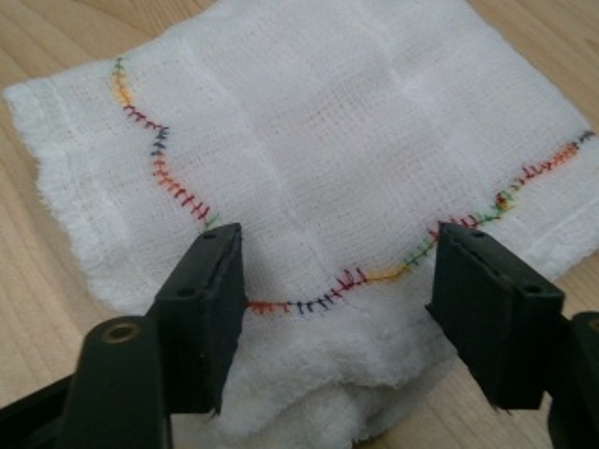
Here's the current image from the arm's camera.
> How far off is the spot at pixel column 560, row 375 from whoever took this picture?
6.3 centimeters
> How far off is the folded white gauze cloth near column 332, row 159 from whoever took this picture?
10.6 centimeters
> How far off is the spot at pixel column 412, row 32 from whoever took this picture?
12.8 centimeters
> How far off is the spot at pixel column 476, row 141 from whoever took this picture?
11.1 centimeters
